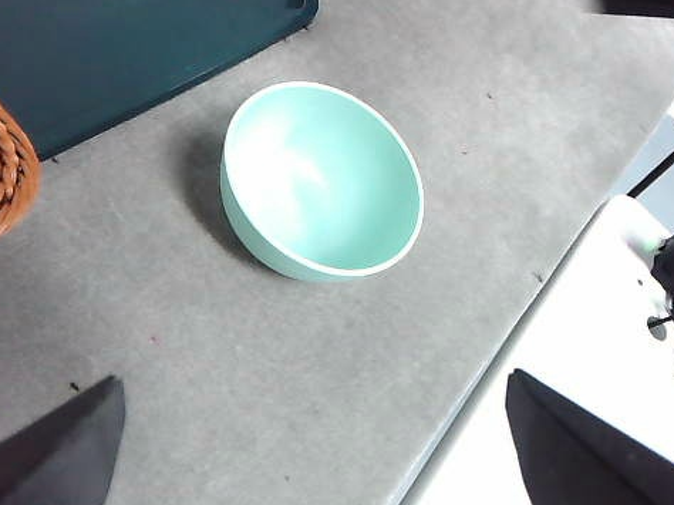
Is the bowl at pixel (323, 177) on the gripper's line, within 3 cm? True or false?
false

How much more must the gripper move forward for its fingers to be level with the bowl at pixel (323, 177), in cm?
30.4 cm

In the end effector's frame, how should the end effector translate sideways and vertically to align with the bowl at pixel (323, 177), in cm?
0.3 cm right, 4.1 cm down

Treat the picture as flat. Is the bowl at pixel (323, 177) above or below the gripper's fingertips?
above

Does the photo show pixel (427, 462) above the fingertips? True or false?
false

